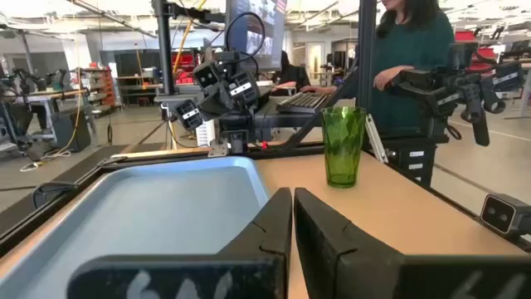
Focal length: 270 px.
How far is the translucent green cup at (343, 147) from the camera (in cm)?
54.7
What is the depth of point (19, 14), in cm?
479.3
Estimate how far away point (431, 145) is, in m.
0.812
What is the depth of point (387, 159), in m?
0.702
